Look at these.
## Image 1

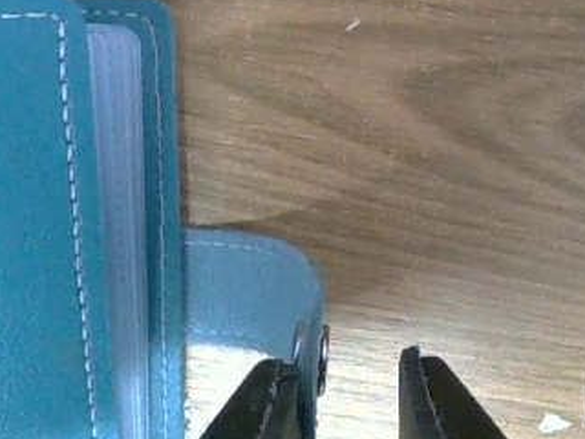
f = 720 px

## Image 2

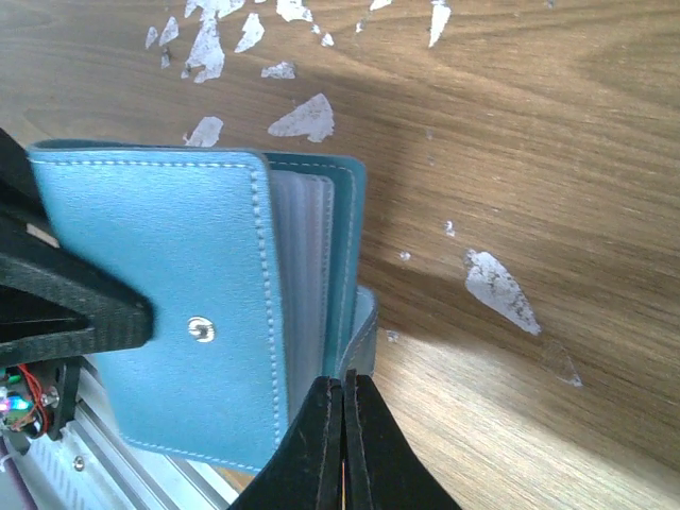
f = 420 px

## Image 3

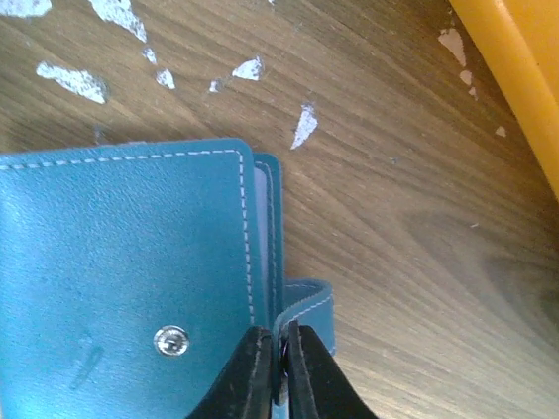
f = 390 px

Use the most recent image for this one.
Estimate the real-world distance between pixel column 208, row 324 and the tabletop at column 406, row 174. 8.1 cm
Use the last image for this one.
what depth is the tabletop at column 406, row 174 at 13.2 cm
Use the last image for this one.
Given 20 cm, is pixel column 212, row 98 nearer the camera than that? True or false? True
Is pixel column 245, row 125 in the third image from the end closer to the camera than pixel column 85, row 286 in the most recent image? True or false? False
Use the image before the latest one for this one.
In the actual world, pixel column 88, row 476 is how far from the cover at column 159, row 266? 25.4 cm
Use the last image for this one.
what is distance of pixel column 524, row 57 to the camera 10.1 cm
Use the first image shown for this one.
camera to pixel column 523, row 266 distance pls 13.2 cm
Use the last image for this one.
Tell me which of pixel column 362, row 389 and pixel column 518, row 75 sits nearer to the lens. Pixel column 518, row 75
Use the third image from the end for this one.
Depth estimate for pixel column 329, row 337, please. 13.7 cm
